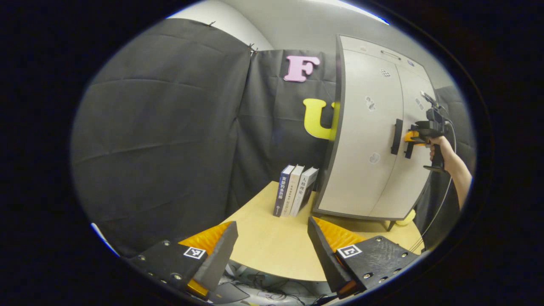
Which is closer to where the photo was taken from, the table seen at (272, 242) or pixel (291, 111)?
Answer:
The table seen at (272, 242)
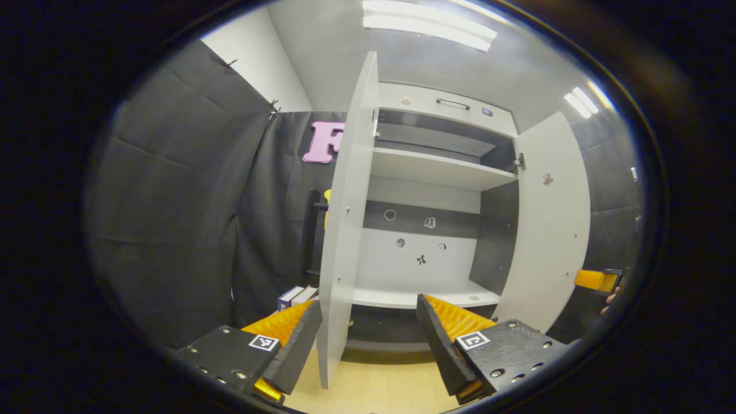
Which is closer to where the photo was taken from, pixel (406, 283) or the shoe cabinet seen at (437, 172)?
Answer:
The shoe cabinet seen at (437, 172)
